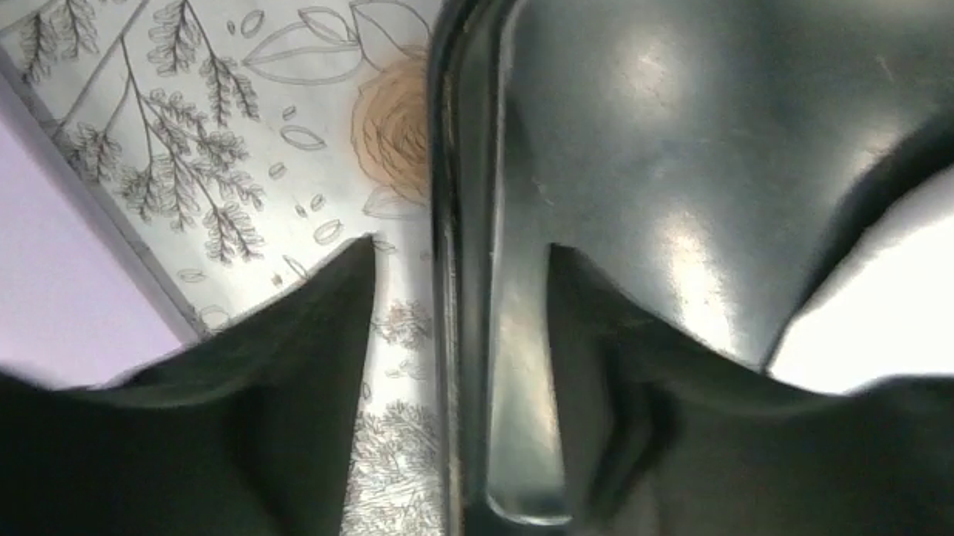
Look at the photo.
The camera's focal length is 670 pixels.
1. Dragging the tray located at [730, 48] to the left in the image: toward the centre or away from the centre?
toward the centre
2. In an upside-down mirrored copy of this picture, flipped only top to bottom, which half holds the part of the tray located at [730, 48]: left or right?
right
